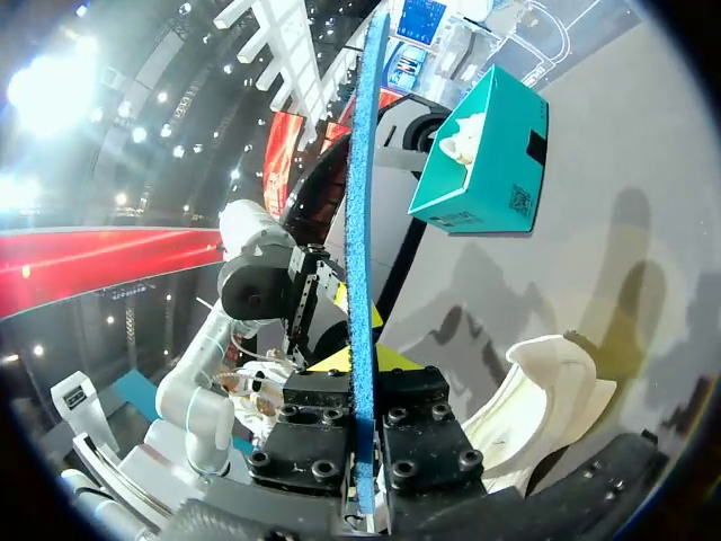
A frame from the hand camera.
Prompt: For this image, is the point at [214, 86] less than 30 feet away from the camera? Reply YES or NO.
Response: YES

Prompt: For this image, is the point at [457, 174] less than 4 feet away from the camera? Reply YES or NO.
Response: YES

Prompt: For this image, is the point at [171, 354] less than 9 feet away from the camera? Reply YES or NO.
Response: NO

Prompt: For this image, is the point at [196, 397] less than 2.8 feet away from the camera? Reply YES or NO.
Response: YES

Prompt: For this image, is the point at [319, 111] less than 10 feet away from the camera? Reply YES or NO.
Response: NO

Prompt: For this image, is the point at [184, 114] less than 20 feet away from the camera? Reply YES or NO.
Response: YES

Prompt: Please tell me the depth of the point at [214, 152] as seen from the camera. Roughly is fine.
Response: 15 feet

